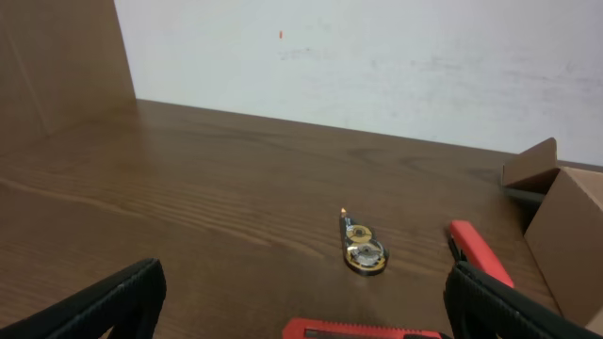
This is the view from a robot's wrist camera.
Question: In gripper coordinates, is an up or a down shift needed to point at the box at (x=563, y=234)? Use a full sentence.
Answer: To aim directly at the box at (x=563, y=234), the end effector must shift, in its own frame, down.

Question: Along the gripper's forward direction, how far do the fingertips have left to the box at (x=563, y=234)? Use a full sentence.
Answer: For the fingertips to be even with the box at (x=563, y=234), the arm must advance 17.2cm.

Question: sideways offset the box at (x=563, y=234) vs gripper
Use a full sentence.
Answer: I need to move sideways to line up with the box at (x=563, y=234), and the move is 25.9cm to the right.

